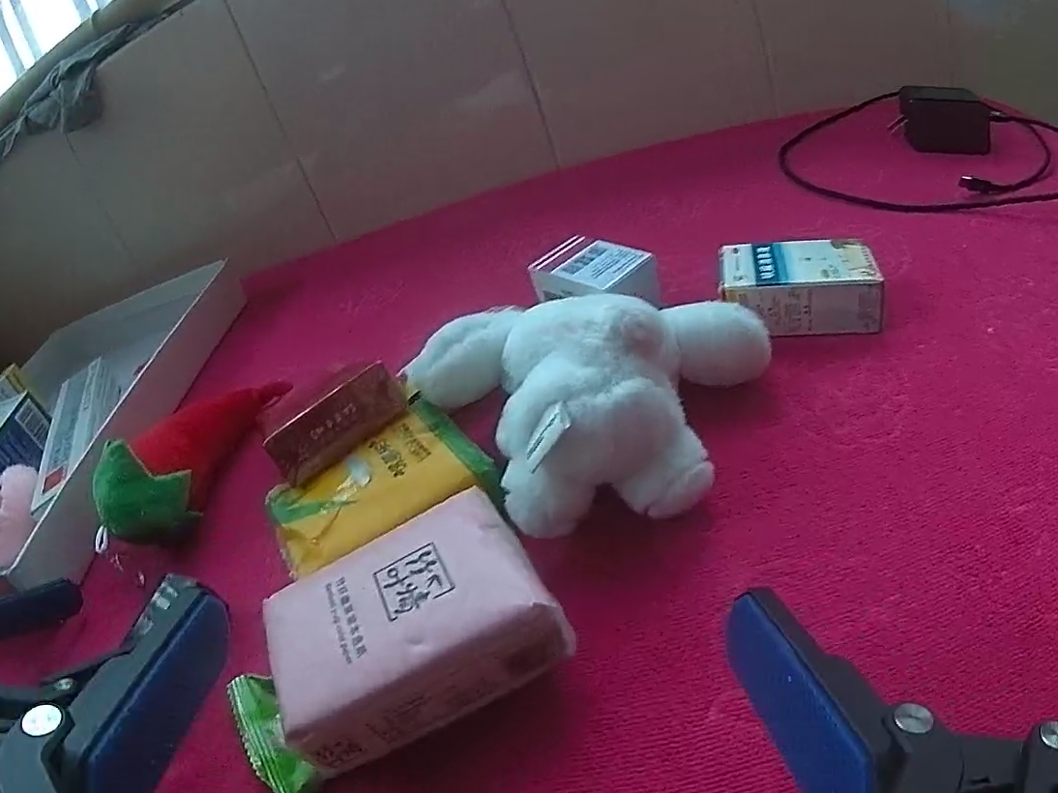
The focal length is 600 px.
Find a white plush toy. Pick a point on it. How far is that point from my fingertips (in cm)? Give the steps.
Where the fingertips would meet: pixel (480, 578), depth ≈ 12.9 cm
White plush toy: pixel (596, 410), depth ≈ 15.5 cm
Forward = object depth - fingertip depth = 15.5 - 12.9 = 2.6 cm
Right of the fingertips ≈ 3.1 cm
Down from the fingertips ≈ -3.8 cm
Distance = √(forward² + right² + down²) = √(2.6² + 3.1² + (-3.8)²) = 5.6 cm
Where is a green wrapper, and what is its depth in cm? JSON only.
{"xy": [272, 748], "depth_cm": 15.3}
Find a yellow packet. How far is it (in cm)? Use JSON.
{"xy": [378, 487], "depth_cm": 19.1}
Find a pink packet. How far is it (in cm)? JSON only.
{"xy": [412, 628], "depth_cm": 13.0}
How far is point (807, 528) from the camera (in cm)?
15.5
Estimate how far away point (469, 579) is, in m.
0.135
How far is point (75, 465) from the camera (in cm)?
25.6
